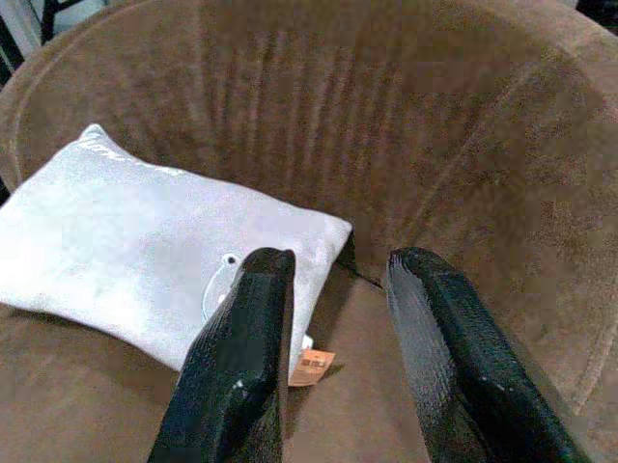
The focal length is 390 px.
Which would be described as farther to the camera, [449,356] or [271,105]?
[271,105]

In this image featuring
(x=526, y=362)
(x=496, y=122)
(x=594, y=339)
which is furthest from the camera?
(x=496, y=122)

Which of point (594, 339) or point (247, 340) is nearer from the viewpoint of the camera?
point (247, 340)

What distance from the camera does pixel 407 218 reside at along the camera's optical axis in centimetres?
46.5

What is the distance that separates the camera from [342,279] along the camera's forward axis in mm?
573

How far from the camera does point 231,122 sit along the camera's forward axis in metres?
0.577

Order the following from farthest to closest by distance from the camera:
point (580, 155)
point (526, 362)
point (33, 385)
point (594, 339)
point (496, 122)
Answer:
point (33, 385) > point (496, 122) > point (580, 155) > point (594, 339) > point (526, 362)

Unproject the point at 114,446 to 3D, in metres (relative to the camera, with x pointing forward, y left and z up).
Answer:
(0.401, 0.198, -0.222)

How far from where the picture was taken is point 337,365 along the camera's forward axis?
47.2cm

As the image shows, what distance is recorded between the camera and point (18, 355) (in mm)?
483

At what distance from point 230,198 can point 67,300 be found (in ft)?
0.687

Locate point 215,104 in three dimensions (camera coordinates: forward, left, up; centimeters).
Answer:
(57.6, 13.6, 18.2)

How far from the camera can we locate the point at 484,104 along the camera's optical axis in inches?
15.28

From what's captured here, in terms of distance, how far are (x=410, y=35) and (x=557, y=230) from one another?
0.270 meters

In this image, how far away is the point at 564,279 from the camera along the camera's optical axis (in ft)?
0.925

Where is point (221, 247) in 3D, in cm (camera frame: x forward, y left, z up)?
(43.6, 9.6, -2.1)

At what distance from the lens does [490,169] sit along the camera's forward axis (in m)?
0.371

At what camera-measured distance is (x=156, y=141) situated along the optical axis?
0.600m

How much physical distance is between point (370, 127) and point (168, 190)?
258 millimetres

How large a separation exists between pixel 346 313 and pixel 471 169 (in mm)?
250

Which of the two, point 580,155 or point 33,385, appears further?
point 33,385

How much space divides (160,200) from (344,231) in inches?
9.23

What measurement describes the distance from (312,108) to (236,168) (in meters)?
0.161
